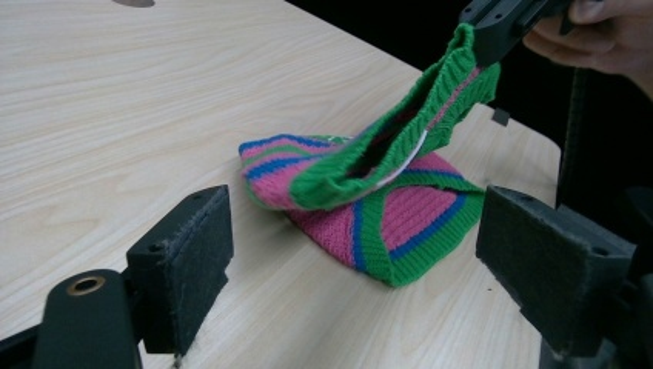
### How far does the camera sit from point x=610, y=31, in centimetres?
20.2

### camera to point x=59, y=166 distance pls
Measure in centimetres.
19.7

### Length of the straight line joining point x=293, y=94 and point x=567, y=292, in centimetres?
30.4

